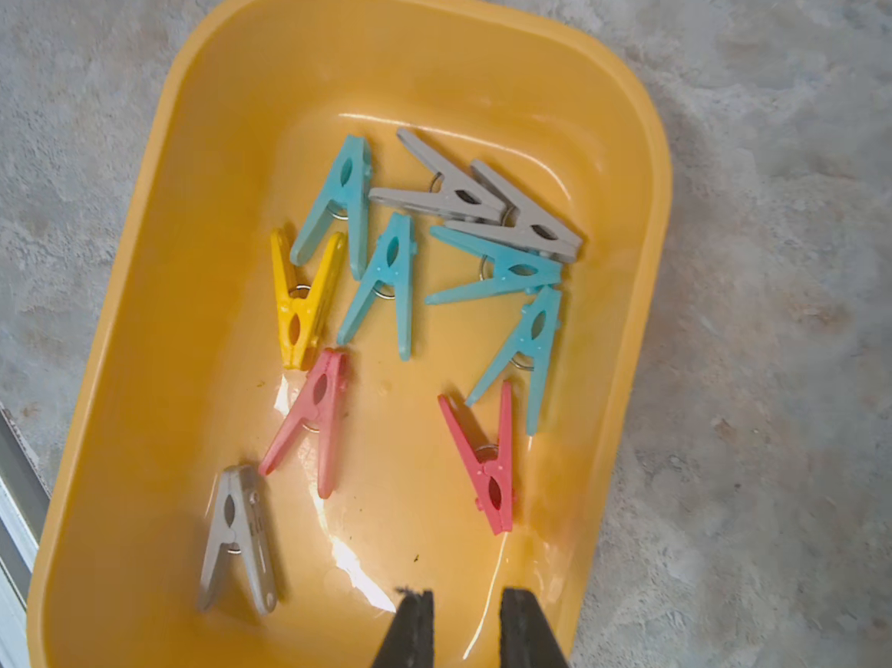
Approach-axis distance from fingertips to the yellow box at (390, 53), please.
147 mm
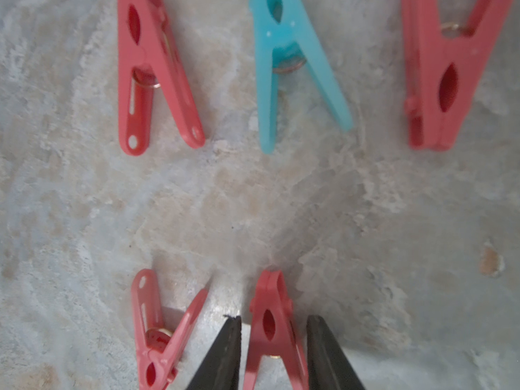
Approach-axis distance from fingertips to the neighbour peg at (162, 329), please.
6 mm
